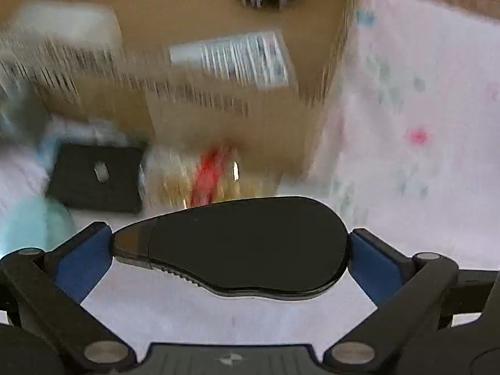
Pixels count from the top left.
the flat black case at <234, 246> actual length = 7.8 cm
